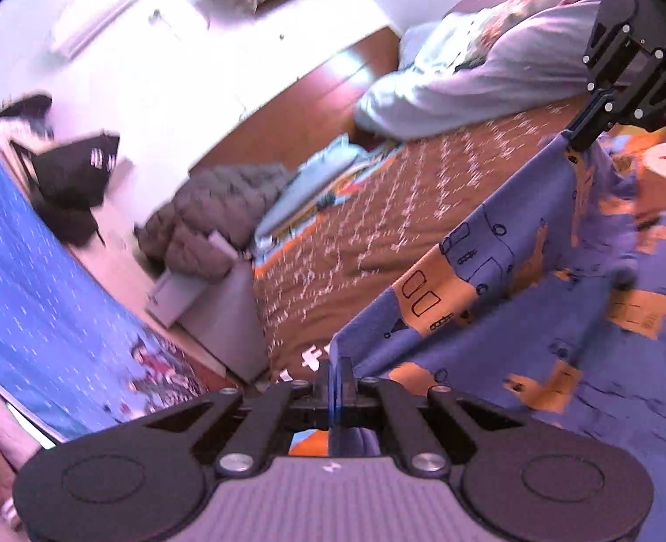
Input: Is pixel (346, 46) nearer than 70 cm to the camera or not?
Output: nope
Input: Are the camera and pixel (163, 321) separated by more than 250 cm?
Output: nope
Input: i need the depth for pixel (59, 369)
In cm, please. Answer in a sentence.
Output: Pixel (59, 369) lies at roughly 50.7 cm from the camera.
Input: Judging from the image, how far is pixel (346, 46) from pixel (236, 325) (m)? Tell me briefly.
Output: Straight-line distance, pixel (346, 46) to pixel (236, 325): 1.666 m.
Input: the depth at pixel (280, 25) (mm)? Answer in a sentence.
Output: The estimated depth of pixel (280, 25) from the camera is 1520 mm.
